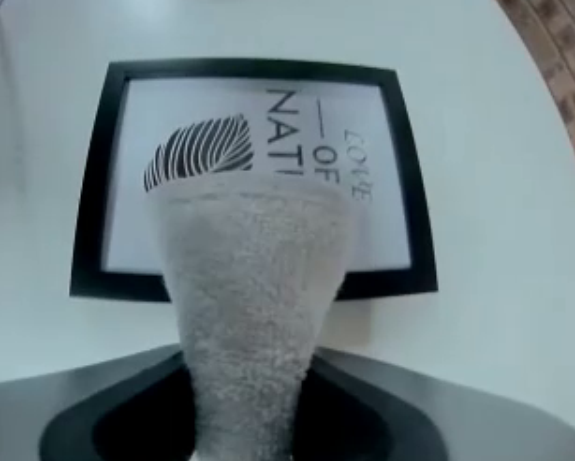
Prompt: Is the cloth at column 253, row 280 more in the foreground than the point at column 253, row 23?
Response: yes

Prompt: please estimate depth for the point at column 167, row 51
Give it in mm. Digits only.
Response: 165

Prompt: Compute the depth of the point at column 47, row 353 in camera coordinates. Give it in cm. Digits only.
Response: 11.7

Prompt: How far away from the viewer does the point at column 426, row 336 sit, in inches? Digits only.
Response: 6.3

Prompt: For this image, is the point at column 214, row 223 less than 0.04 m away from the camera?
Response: no

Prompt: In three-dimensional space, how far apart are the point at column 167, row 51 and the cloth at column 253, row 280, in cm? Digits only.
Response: 17.7

